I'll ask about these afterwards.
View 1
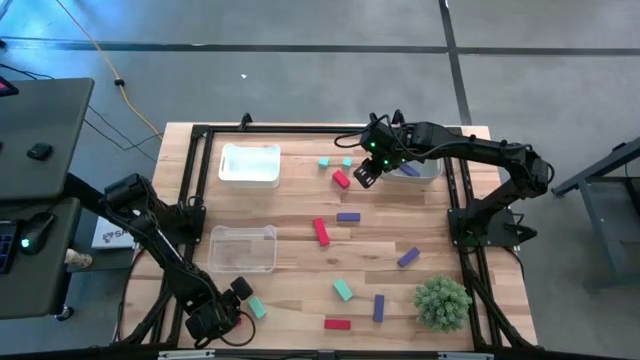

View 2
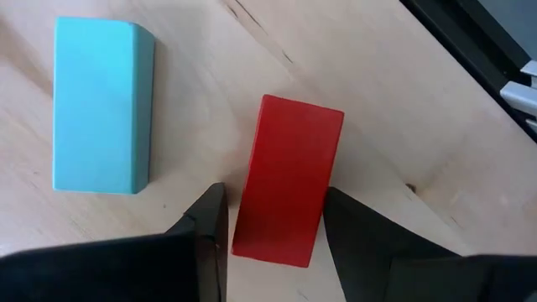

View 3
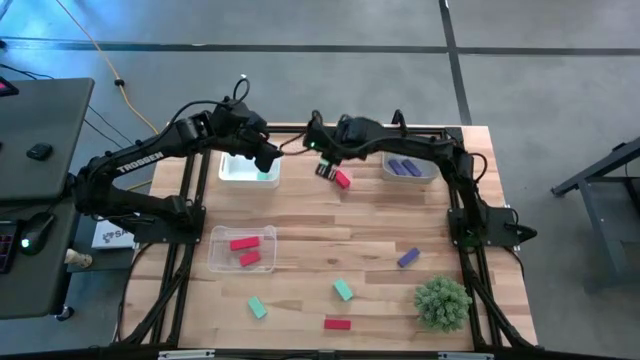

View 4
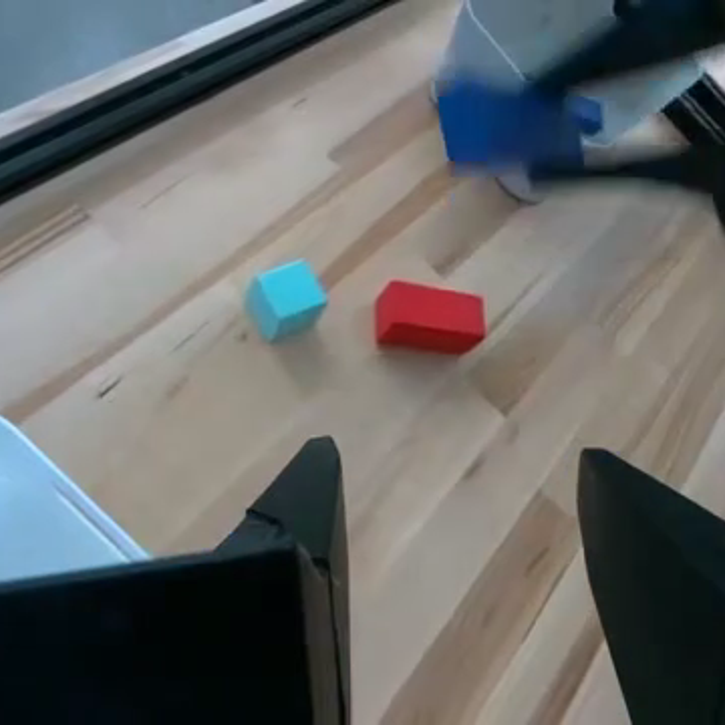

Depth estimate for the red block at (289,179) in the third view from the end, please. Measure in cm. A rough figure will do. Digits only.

9

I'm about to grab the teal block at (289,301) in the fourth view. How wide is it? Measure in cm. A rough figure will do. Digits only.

4

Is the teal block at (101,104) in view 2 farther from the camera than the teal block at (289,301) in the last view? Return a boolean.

False

